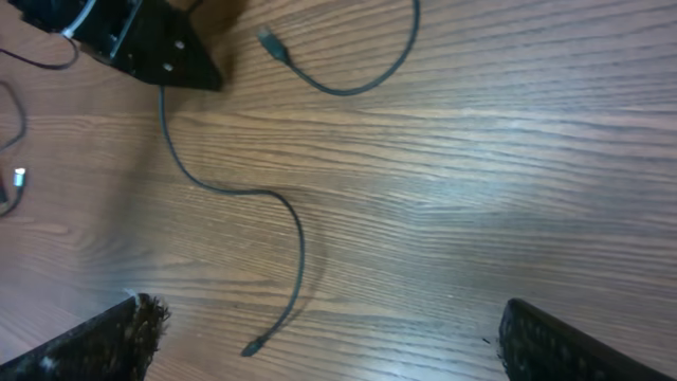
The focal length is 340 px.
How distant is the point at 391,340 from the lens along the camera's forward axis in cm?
28.1

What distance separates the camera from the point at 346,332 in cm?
29.9

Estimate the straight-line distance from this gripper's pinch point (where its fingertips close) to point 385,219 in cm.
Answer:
19.3

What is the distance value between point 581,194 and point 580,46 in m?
0.098

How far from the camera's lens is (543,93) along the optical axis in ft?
0.766

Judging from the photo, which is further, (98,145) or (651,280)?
(98,145)

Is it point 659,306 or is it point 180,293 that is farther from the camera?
point 180,293

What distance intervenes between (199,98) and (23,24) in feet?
1.378

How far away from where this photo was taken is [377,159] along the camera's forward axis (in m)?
0.286

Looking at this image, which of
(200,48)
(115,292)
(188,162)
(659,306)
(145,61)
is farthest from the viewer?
(115,292)

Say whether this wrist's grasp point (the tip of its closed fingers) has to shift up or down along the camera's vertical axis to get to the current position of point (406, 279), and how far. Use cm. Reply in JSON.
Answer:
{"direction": "down", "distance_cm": 3.8}

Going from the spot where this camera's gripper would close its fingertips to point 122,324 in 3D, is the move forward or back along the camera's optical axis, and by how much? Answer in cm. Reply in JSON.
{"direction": "back", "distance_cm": 1.8}

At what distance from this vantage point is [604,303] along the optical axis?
219 millimetres

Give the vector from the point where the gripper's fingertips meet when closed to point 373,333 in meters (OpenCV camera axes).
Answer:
(0.032, 0.087, 0.192)

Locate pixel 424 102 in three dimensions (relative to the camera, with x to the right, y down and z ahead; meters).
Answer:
(0.069, -0.068, 0.269)

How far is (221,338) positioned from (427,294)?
228 millimetres

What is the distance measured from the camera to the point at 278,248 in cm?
32.9

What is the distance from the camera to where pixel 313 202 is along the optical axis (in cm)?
31.2

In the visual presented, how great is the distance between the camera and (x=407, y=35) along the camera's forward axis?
274mm

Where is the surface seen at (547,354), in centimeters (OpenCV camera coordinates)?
(4.7, 3.7, 7.6)

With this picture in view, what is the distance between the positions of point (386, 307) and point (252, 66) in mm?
261

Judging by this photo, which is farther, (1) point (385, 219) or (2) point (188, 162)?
(2) point (188, 162)

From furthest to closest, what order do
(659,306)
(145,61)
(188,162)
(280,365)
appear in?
1. (188,162)
2. (280,365)
3. (145,61)
4. (659,306)

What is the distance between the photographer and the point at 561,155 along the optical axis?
0.751 ft

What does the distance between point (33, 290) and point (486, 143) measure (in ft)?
2.228

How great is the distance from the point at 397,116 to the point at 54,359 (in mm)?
255

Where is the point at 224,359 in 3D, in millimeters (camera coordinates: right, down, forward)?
(-117, 180, 360)
